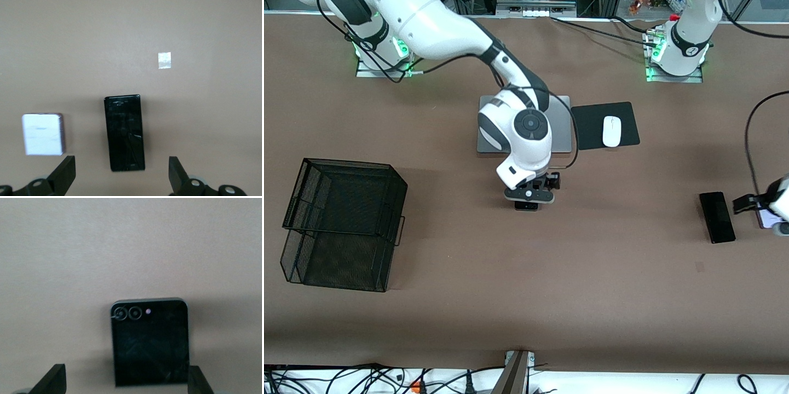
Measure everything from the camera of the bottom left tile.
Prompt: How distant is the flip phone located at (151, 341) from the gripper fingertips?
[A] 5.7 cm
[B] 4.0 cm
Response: B

